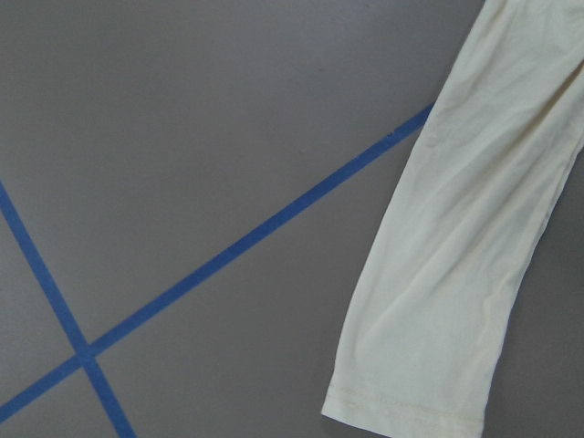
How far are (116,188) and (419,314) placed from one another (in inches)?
9.37

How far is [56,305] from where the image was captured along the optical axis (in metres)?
0.305

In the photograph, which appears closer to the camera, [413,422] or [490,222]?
[413,422]

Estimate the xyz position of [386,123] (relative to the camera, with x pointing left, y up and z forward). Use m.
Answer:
(-0.070, 0.073, 0.317)

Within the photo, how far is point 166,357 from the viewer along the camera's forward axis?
0.952 ft

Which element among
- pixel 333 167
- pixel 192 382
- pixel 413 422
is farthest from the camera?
pixel 333 167

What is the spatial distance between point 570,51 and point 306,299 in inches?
10.55

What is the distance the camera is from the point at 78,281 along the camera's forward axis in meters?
0.308

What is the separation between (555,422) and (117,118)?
0.374 m

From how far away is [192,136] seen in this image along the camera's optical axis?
0.329 m

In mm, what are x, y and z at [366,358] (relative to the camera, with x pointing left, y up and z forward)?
(-48, -88, 273)

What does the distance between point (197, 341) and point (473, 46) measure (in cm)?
29.5

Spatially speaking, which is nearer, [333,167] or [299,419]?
[299,419]

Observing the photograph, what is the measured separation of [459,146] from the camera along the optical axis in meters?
0.303

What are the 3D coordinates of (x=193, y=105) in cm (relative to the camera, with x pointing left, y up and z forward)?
(7.8, 9.2, 33.5)

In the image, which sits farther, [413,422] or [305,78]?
[305,78]

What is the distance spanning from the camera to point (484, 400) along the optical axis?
0.260 m

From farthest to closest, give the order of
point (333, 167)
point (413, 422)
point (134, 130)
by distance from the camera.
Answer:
point (134, 130) → point (333, 167) → point (413, 422)

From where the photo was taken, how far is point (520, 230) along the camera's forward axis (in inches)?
11.20

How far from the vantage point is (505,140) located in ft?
0.986

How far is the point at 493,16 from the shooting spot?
1.066 ft

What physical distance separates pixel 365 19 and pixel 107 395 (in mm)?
339

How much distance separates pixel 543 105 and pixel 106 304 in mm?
345
